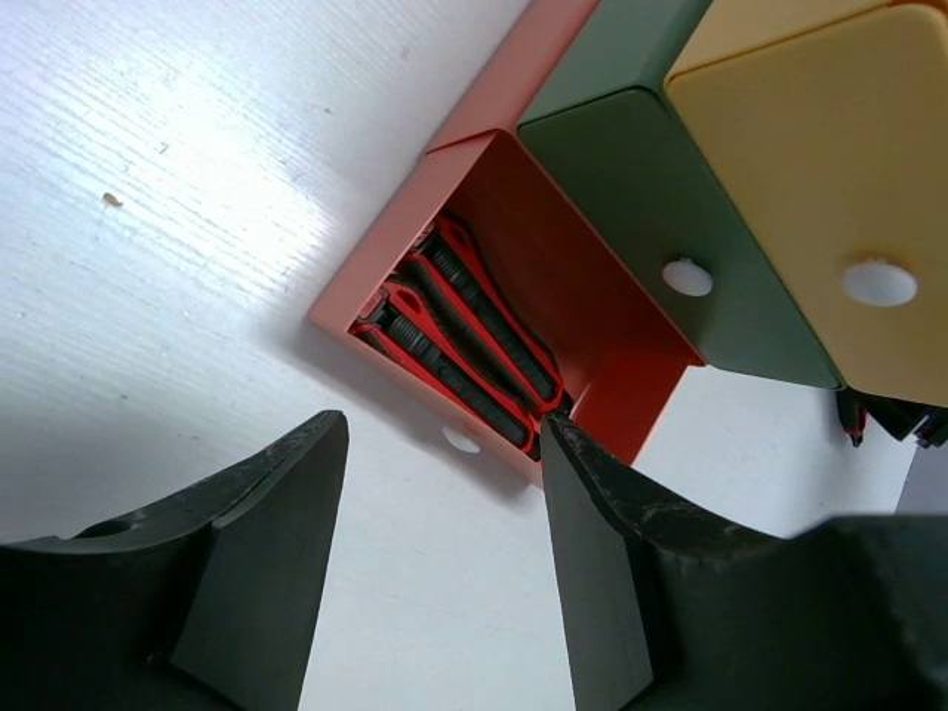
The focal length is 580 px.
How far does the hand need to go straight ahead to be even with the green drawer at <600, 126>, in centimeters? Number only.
11.1
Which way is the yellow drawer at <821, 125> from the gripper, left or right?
right
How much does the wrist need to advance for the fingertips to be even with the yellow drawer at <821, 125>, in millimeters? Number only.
66
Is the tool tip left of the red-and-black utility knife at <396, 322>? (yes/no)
no
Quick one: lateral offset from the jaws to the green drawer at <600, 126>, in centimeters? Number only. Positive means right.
5.3
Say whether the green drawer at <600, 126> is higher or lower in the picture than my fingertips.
higher
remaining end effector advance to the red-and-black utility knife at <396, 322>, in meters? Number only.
0.111
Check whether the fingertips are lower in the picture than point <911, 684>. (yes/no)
no
